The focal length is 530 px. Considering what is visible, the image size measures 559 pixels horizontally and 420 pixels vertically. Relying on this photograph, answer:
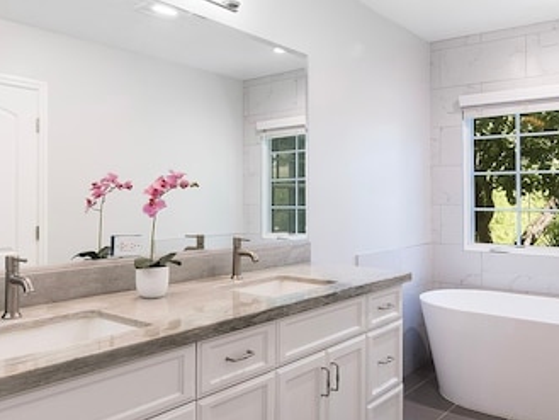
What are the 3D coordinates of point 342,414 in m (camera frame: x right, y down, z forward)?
(0.24, 0.80, 2.18)

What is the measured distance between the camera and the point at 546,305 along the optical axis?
3.79 metres

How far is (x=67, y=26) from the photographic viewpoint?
179 centimetres

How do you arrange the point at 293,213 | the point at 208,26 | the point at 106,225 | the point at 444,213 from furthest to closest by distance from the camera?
1. the point at 444,213
2. the point at 293,213
3. the point at 208,26
4. the point at 106,225

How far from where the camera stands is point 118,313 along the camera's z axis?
1.65 m

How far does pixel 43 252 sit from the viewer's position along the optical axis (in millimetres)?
1759

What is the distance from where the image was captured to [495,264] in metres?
4.05

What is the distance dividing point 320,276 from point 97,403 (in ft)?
4.51

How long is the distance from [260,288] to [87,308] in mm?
885

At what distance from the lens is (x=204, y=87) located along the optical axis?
2351 millimetres

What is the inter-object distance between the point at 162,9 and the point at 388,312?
166 cm

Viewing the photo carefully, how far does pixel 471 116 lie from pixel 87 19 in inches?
125

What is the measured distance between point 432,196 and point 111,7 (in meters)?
3.11

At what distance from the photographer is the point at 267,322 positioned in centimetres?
178

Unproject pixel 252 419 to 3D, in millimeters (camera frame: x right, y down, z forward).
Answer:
(-92, 664, 1735)

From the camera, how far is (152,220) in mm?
2127

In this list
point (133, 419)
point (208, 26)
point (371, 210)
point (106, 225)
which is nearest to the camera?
point (133, 419)

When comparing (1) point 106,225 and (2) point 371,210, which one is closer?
(1) point 106,225

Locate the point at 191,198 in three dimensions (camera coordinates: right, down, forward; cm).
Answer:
(-39, -5, 232)

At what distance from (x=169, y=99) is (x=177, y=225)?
53cm

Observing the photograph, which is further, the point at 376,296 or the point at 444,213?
the point at 444,213

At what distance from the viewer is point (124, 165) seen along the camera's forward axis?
2.01 m

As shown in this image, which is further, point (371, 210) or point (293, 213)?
point (371, 210)
